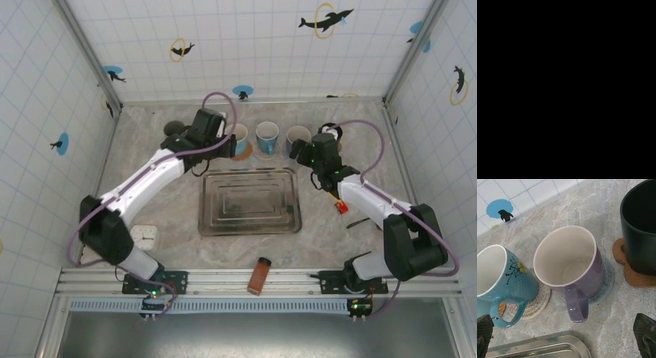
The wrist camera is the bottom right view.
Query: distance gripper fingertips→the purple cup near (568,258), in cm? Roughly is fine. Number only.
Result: 16
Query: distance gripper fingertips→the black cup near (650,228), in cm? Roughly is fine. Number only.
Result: 21
